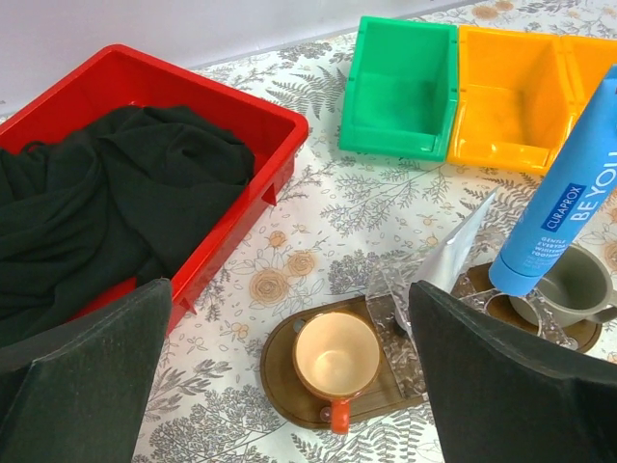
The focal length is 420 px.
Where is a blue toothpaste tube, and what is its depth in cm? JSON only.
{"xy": [597, 156], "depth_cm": 19.5}
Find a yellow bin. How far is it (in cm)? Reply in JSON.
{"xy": [518, 110], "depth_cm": 53.5}
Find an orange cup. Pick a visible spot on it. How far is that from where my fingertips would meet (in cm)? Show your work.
Where the fingertips would meet: pixel (290, 288), depth ≈ 14.9 cm
Orange cup: pixel (335, 351), depth ≈ 30.4 cm
Ahead = object depth - fingertip depth = 30.4 - 14.9 = 15.5 cm
Right of the fingertips ≈ 3.1 cm
Down from the fingertips ≈ 6.6 cm
Distance = √(ahead² + right² + down²) = √(15.5² + 3.1² + 6.6²) = 17.1 cm
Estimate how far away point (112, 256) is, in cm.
38.5
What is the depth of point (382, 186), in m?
0.48
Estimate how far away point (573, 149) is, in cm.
20.1
